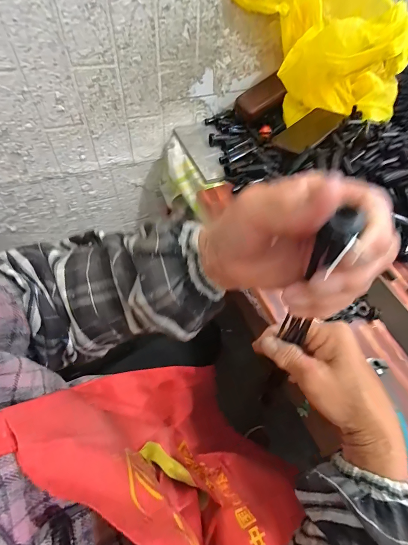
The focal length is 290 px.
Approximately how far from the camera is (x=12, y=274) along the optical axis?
0.815ft

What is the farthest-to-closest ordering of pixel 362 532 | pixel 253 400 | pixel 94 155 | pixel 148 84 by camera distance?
pixel 253 400 → pixel 94 155 → pixel 148 84 → pixel 362 532

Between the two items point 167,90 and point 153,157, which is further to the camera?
point 153,157

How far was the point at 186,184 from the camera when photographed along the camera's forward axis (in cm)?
63.8

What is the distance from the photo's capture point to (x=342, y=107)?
0.647m

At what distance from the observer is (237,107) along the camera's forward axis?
25.69 inches

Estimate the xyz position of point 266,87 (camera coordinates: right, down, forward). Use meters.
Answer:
(0.141, -0.404, 0.645)

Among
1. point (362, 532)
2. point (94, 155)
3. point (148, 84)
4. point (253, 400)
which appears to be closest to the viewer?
point (362, 532)

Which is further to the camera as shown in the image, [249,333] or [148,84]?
[249,333]

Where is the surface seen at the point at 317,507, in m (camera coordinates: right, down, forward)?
(0.088, 0.182, 0.209)

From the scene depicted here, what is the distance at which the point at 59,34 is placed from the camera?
49.5 centimetres

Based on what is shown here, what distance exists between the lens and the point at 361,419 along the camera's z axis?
0.206 m

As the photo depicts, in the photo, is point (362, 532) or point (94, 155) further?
point (94, 155)

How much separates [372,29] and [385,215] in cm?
48.2

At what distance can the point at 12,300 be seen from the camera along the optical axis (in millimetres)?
234

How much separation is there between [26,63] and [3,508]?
2.003ft

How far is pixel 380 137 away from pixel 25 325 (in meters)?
0.649

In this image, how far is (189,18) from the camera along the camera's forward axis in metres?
0.537

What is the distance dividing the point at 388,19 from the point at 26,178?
712 mm

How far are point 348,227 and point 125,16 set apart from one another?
57.7 cm

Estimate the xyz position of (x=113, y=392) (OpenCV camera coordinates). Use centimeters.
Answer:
(-14.3, 19.3, 46.2)

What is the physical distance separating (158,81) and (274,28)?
0.264 m

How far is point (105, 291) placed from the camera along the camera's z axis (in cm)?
25.5
